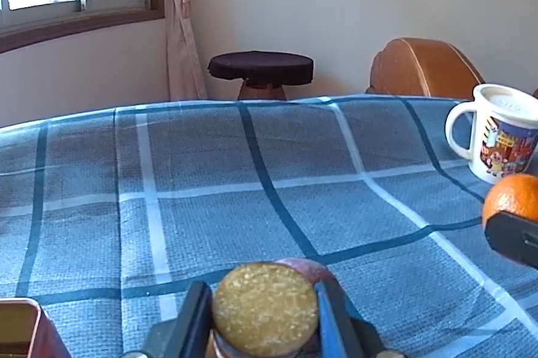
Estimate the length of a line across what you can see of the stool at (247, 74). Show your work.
Real size: about 56.5 cm
Endpoints: (210, 74), (312, 76)
Apparent size = sqrt((312 - 210)^2 + (76 - 74)^2) = 102 px
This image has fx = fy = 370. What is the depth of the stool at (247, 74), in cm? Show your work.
Depth = focal length * real size / apparent size = 370 * 56.5 / 102 = 205.0 cm
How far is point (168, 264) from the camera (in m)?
0.241
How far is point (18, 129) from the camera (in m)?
0.319
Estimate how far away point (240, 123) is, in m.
0.364
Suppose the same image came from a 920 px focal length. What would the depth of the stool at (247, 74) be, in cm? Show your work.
Depth = focal length * real size / apparent size = 920 * 56.5 / 102 = 509.6 cm
